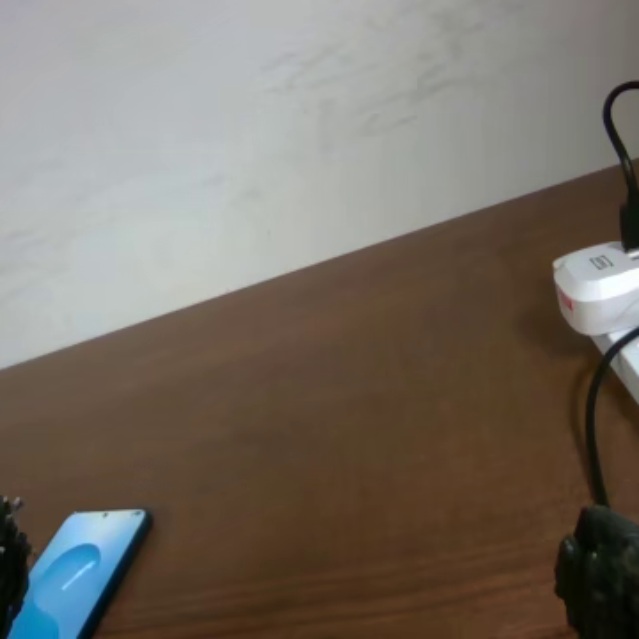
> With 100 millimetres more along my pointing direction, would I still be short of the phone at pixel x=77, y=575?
Yep
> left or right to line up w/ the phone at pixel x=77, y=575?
The phone at pixel x=77, y=575 lies to the gripper's left.
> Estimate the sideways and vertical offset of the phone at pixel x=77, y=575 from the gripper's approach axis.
It's 136 millimetres left and 217 millimetres down in the gripper's frame.
